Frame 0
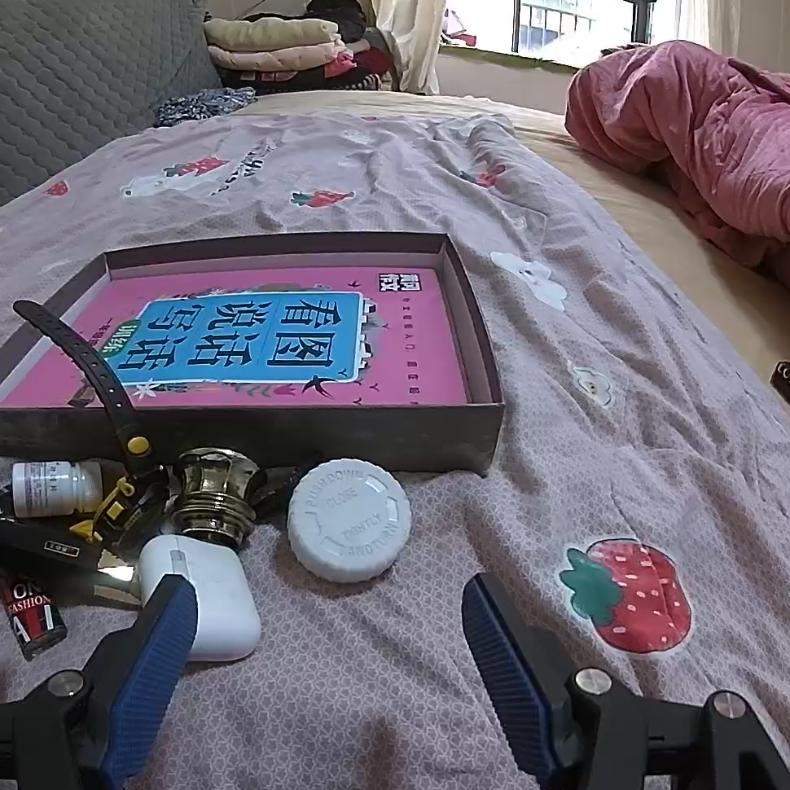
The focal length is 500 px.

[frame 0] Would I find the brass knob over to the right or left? left
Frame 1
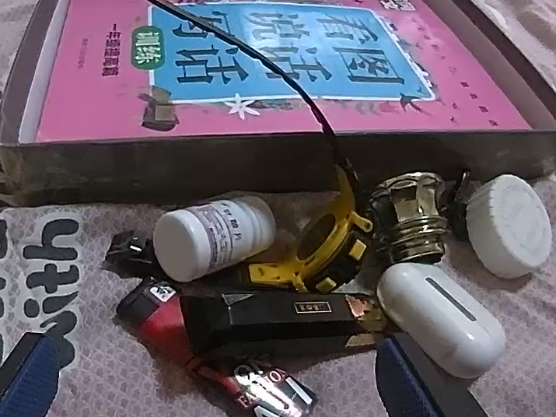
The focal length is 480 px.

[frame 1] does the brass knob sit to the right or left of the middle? right
